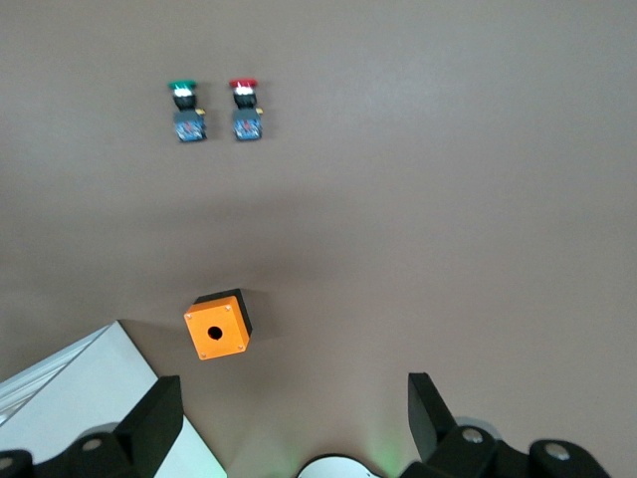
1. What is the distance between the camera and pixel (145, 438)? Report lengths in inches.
Approx. 4.7 in.
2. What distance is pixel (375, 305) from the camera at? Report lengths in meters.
Approx. 0.623 m.
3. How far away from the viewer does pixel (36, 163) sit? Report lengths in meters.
Approx. 0.567 m.
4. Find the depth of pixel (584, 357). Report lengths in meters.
Approx. 0.643 m.
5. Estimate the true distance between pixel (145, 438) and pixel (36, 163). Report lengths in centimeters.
Approx. 60.6 cm.
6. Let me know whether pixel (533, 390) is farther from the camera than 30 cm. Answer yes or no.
Yes.
